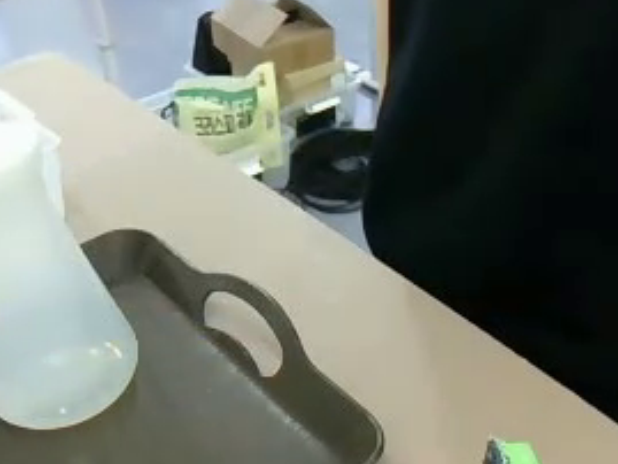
direct distance point (159, 375)–point (297, 125) (feet): 6
direct distance point (513, 221)–point (274, 132) (feet): 6
greater camera distance (point (159, 375), point (309, 113)): point (309, 113)
camera proximity point (513, 221) vs point (297, 125): point (513, 221)
camera-to-point (274, 132) distance (feet): 7
point (173, 113) observed depth (feet): 7
point (331, 88) camera depth (feet): 8
